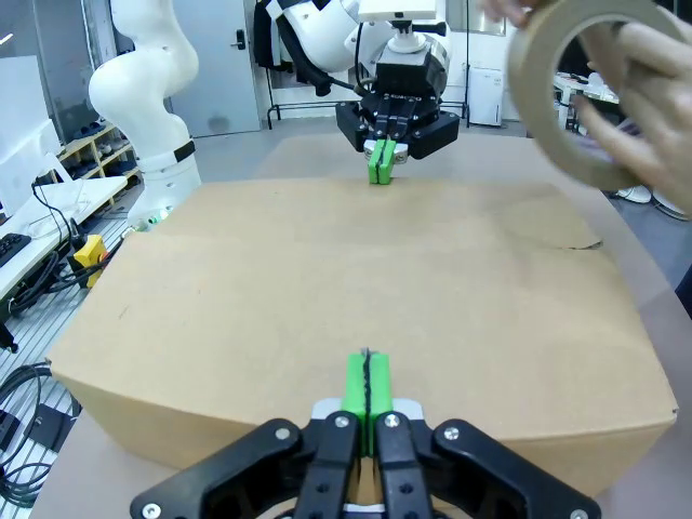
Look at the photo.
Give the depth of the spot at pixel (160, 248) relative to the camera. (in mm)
275mm

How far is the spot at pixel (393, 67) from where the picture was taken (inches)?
13.8in

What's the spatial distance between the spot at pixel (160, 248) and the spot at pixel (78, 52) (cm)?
350.7cm

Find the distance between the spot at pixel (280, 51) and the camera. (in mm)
3306mm

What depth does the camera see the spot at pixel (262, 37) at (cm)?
316.9cm

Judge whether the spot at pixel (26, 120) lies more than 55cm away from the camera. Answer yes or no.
yes

